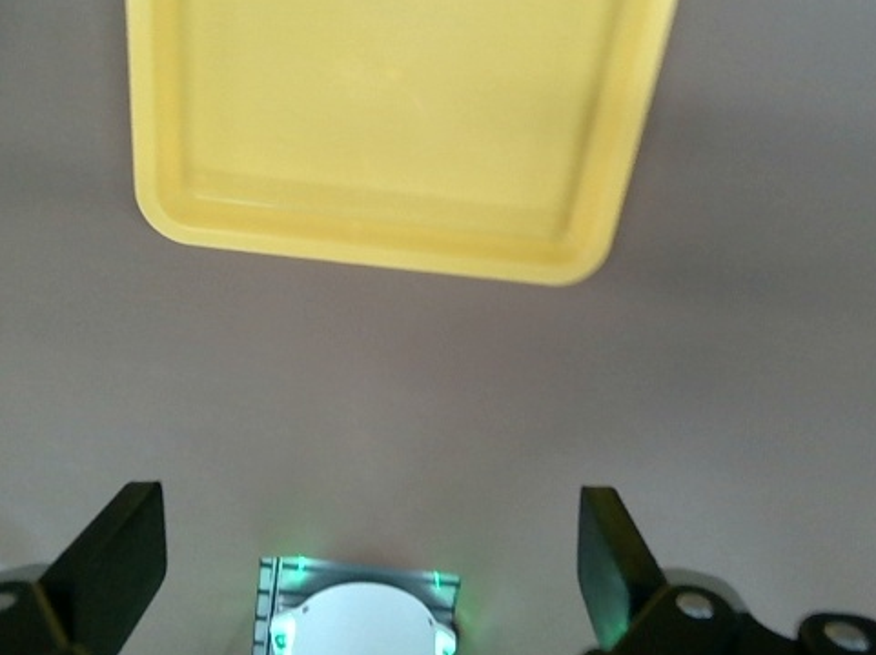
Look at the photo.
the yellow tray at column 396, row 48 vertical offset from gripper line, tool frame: 15.6 cm up.
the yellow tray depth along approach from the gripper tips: 32.7 cm.
